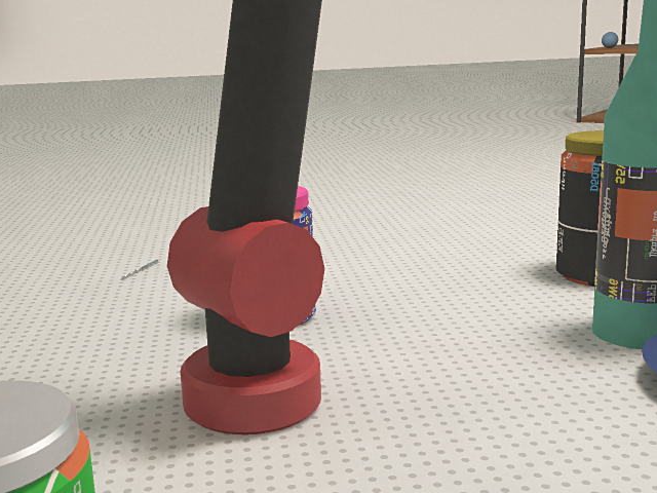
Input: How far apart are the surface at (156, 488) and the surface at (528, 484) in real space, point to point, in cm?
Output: 22.2 cm
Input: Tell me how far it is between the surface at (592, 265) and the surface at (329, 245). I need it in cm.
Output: 32.8 cm
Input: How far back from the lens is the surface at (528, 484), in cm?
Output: 48.3 cm
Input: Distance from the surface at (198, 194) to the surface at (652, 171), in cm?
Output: 86.3 cm
